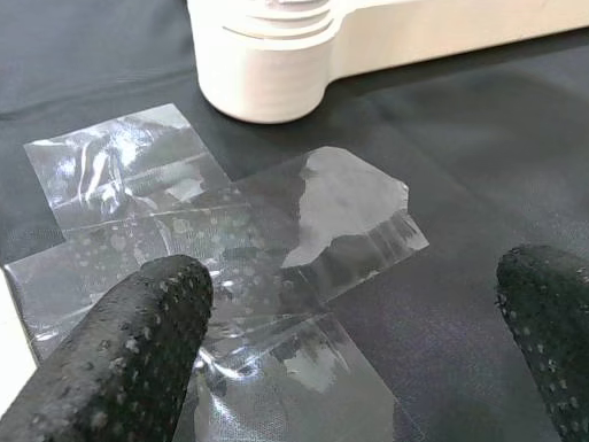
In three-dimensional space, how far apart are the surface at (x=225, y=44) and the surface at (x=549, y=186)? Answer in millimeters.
Approx. 130 mm.
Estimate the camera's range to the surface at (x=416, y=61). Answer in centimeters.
Approx. 21.4 cm.
